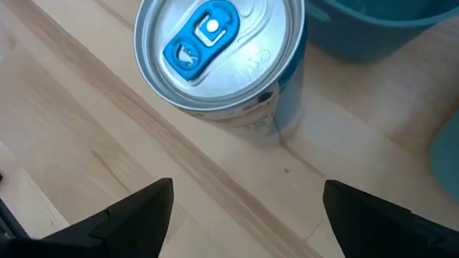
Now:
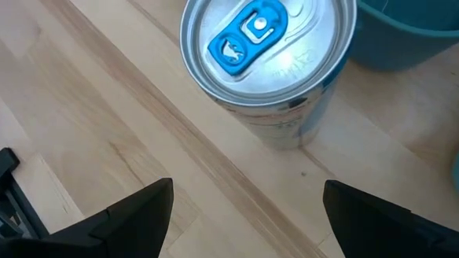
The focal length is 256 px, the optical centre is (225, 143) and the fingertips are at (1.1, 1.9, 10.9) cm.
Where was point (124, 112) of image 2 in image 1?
[105, 120]
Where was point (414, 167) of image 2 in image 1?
[396, 157]
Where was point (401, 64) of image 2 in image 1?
[373, 55]
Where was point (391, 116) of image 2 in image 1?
[368, 106]
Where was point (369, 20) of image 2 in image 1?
[337, 17]
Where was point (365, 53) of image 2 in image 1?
[338, 47]
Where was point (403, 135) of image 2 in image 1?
[383, 126]
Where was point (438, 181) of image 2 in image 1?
[419, 169]
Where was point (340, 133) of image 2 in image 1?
[320, 127]
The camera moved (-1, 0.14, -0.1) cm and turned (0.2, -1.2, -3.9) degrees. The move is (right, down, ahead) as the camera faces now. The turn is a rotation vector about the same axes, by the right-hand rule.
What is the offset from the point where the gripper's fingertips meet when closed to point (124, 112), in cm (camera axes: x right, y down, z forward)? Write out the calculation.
In image 1: (105, 120)
Lens distortion: small
Corrected for the turn = (105, 120) rotated by (-0.2, 1.2, 3.9) degrees = (113, 113)
Disparity in x = 113 - 124 = -11 px
Pixels from centre = 113 - 225 = -112 px
Depth = (focal length * move right - pixels from centre * move ahead) / disparity = (256 * (-1) - (-112) * (-0.1)) / (-11) = (-256 - 11.2) / (-11) = -267.2 / (-11) = 24.3 cm
Right of the camera = (x - centre x) * depth / focal length = (124 - 225) * 24.3 / 256 = -9.6 cm
Down from the camera = (y - centre y) * depth / focal length = (112 - 143) * 24.3 / 256 = -2.9 cm
Offset = (right, down, depth) - fingertips = (-9.6, -2.9, 24.3) - (1.1, 1.9, 10.9) = (-10.7, -4.8, 13.4) cm
Between the fingers? no
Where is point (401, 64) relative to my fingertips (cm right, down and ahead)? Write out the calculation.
In image 1: (373, 55)
Lens distortion: small
Corrected for the turn = (373, 55) rotated by (-0.2, 1.2, 3.9) degrees = (386, 65)
Disparity in x = 386 - 401 = -15 px
Pixels from centre = 386 - 225 = 161 px
Depth = (focal length * move right - pixels from centre * move ahead) / disparity = (256 * (-1) - 161 * (-0.1)) / (-15) = (-256 - (-16.1)) / (-15) = -239.9 / (-15) = 16.0 cm
Right of the camera = (x - centre x) * depth / focal length = (401 - 225) * 16.0 / 256 = 11.0 cm
Down from the camera = (y - centre y) * depth / focal length = (64 - 143) * 16.0 / 256 = -4.9 cm
Offset = (right, down, depth) - fingertips = (11.0, -4.9, 16.0) - (1.1, 1.9, 10.9) = (9.9, -6.8, 5.1) cm
Between the fingers? no
